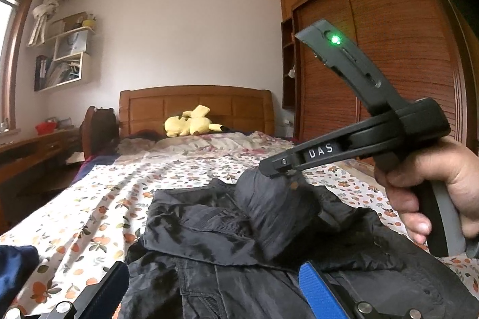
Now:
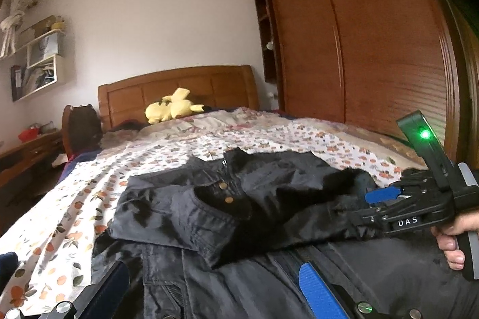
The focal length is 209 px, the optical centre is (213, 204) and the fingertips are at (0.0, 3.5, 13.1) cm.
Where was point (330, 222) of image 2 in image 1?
[342, 254]
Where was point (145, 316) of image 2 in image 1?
out of view
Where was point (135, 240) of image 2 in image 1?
[170, 253]
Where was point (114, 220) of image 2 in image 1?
[145, 232]
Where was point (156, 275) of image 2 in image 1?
[192, 287]
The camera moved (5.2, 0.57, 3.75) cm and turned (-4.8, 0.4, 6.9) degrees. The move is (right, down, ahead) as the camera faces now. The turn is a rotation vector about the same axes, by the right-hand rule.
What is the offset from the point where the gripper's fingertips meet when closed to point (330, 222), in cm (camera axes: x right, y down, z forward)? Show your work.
Match in image 1: (342, 254)
Lens distortion: too large to triangulate
Estimated depth ≈ 24.8 cm
Right of the camera ≈ 15.6 cm
Down from the camera ≈ 2.4 cm
Offset = (right, down, depth) - fingertips = (15.6, 2.4, 24.8) - (0.0, 3.5, 13.1) = (15.6, -1.1, 11.7) cm
Between the fingers? no
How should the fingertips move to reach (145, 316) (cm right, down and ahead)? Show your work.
Match in image 1: out of view, so can't triangulate
Estimated depth ≈ 18.5 cm
Right of the camera ≈ -7.1 cm
Down from the camera ≈ 11.6 cm
Offset = (right, down, depth) - fingertips = (-7.1, 11.6, 18.5) - (0.0, 3.5, 13.1) = (-7.1, 8.1, 5.4) cm
Between the fingers? no
